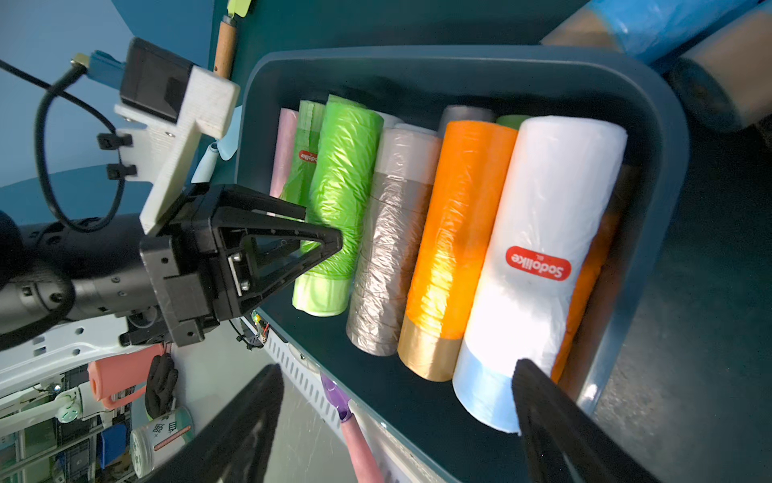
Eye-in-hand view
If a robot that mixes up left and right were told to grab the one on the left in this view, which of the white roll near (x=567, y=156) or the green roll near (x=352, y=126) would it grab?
The white roll.
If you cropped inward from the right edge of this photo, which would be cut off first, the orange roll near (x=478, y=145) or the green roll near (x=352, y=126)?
The orange roll.
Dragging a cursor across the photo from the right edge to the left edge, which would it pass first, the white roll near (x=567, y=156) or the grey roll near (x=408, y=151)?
The white roll.
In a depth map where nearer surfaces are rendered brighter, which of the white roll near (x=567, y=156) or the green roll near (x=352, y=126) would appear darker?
The green roll.
